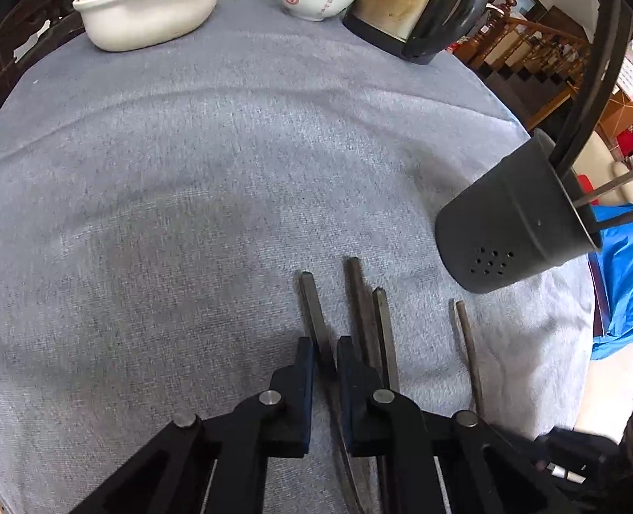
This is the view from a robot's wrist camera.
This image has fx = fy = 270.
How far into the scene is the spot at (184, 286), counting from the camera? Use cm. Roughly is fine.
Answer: 12 centimetres
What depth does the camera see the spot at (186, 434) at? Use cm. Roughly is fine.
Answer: 6 centimetres
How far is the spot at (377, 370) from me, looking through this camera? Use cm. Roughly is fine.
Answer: 13 centimetres
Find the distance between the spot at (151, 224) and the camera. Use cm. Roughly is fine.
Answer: 12 centimetres
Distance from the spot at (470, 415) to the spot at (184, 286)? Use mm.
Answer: 128 millimetres
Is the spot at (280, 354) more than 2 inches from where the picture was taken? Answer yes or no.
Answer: yes
